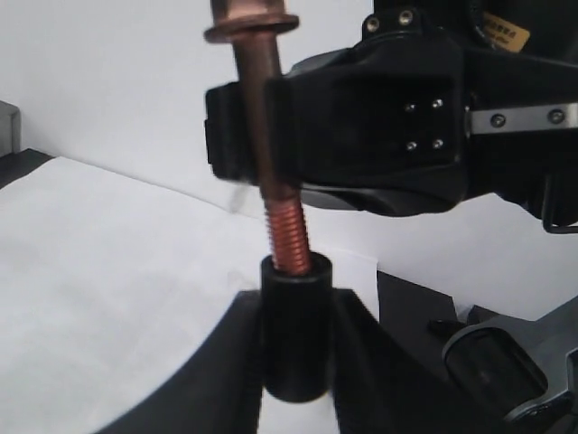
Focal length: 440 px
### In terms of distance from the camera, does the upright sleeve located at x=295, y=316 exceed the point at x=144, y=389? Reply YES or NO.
NO

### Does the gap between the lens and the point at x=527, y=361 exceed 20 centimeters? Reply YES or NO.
YES

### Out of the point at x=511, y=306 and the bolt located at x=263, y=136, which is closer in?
Should be the bolt located at x=263, y=136.

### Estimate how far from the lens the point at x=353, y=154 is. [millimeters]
122 millimeters from the camera.

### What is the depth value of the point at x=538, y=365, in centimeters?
Roughly 40.9 centimeters.

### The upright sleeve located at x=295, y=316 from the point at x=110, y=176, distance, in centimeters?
Estimated: 75.5 centimeters.

